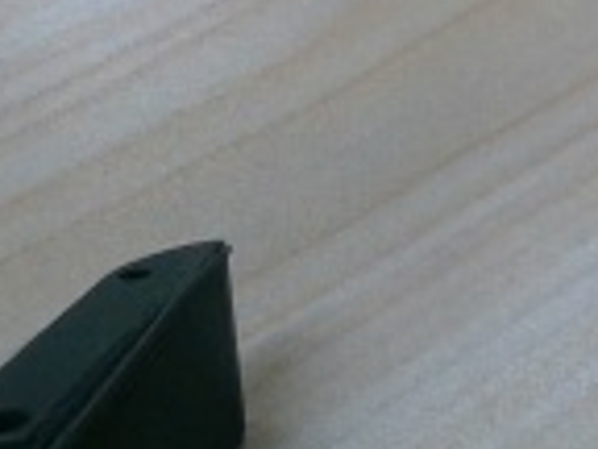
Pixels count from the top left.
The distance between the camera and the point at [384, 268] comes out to 114 mm.
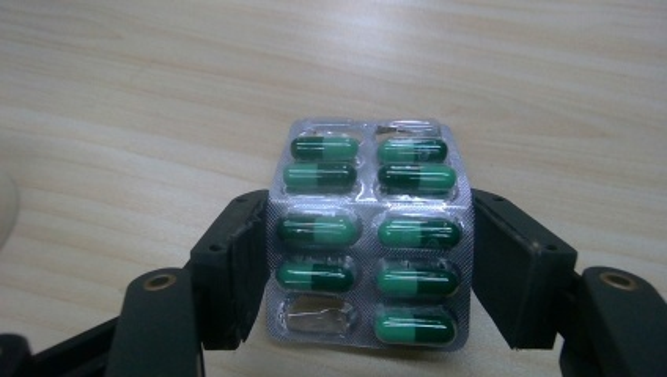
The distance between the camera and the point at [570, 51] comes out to 161 mm.
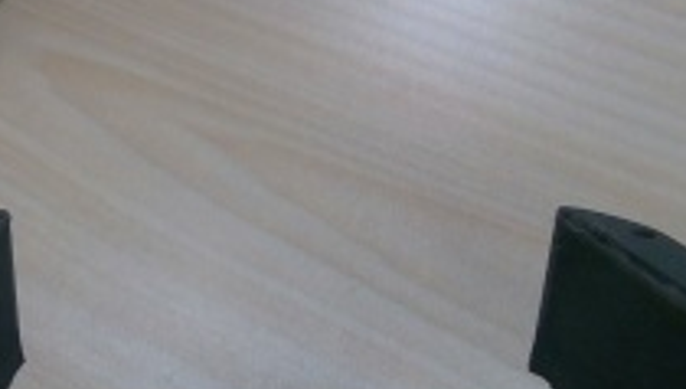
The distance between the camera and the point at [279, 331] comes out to 145 mm.
